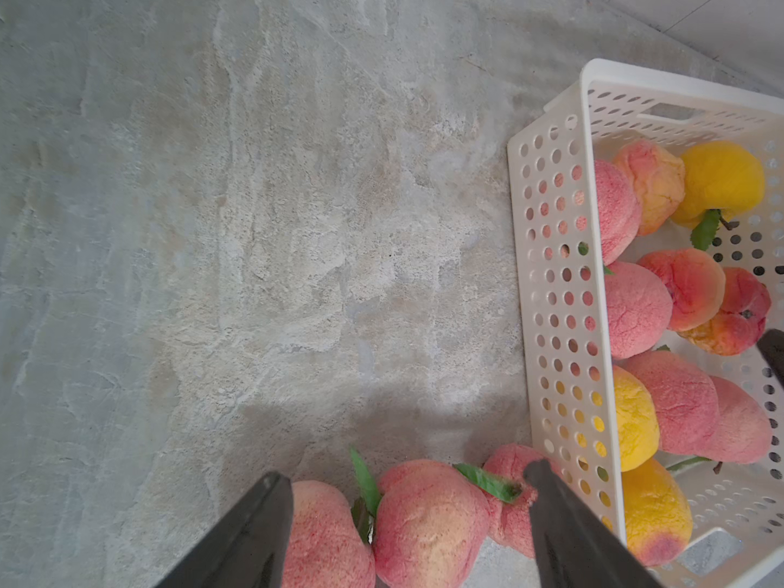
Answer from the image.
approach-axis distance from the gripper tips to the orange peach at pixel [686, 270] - 7.4 inches.
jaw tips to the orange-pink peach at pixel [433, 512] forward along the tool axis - 2.1 inches.
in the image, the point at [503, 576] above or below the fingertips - Below.
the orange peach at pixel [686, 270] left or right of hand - Right.
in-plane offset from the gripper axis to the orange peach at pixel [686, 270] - 8.2 inches right and 1.4 inches down.
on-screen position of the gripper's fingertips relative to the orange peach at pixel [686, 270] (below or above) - Below.
